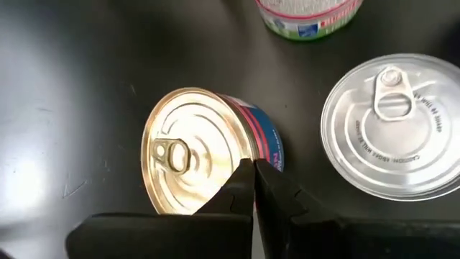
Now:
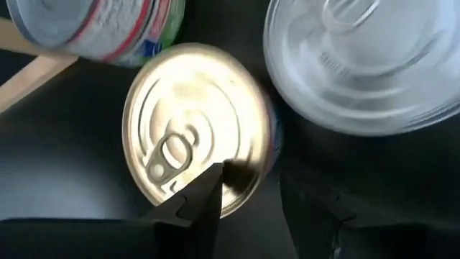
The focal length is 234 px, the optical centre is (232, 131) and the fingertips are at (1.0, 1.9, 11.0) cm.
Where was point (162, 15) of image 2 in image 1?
[339, 16]
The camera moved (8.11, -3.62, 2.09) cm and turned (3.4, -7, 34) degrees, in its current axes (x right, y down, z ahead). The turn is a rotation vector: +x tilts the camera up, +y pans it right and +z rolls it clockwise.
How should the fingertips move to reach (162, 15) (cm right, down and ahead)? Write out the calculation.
Match in image 1: (339, 16)
Lens distortion: small
With the camera's turn undone = (339, 16) rotated by (-3.4, 7, -34) degrees = (288, -21)
Parallax in x = 288 - 162 = 126 px
Pixels from centre = 288 - 232 = 56 px
Depth = (focal length * move right - pixels from centre * move ahead) / parallax = (234 * 8.11 - 56 * 2.09) / 126 = (1897.74 - 117.04) / 126 = 1780.7 / 126 = 14.1 cm
Right of the camera = (x - centre x) * depth / focal length = (162 - 232) * 14.1 / 234 = -4.2 cm
Down from the camera = (y - centre y) * depth / focal length = (15 - 131) * 14.1 / 234 = -7.0 cm
Offset = (right, down, depth) - fingertips = (-4.2, -7.0, 14.1) - (1.0, 1.9, 11.0) = (-5.2, -8.9, 3.1) cm
Between the fingers? no
